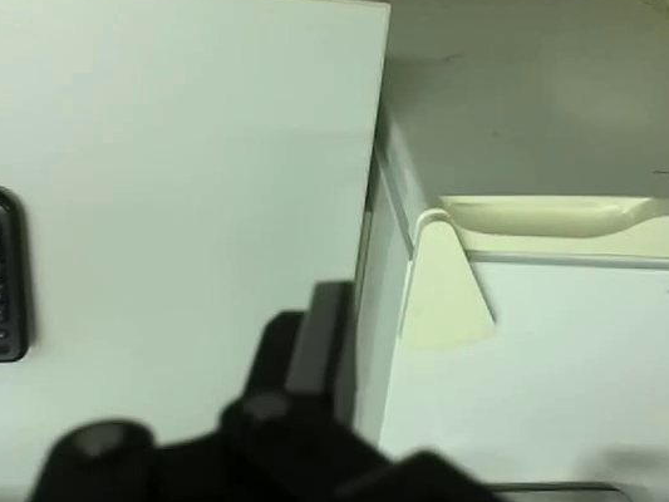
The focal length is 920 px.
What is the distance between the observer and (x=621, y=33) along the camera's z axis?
1.161 meters

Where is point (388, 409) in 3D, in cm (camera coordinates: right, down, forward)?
(4.6, 13.3, 77.9)

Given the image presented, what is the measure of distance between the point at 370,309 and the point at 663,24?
0.680 m

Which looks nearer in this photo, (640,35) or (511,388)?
(511,388)

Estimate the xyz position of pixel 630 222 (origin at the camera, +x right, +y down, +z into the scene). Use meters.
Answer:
(0.231, -0.022, 0.699)

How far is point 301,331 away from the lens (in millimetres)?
140

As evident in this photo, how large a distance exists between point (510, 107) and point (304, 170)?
0.211 meters

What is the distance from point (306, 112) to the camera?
0.786 meters

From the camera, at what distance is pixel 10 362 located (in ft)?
2.860

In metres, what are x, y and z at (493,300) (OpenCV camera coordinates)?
(0.126, 0.039, 0.720)

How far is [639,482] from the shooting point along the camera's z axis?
82.8 centimetres

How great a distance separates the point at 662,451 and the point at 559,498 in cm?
10.3

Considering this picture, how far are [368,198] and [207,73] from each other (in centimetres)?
19.4

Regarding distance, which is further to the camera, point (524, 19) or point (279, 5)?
point (524, 19)

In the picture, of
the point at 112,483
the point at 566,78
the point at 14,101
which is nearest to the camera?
the point at 112,483

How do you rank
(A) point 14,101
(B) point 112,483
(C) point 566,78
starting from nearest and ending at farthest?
1. (B) point 112,483
2. (A) point 14,101
3. (C) point 566,78

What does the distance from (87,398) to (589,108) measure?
56.2cm

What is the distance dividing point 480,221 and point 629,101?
0.316 m

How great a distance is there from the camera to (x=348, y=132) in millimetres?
798

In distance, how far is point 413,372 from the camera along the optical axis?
759 millimetres

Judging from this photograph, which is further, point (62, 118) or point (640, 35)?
point (640, 35)

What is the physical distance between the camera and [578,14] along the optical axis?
1215mm

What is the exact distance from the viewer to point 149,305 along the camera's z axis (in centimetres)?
87.1
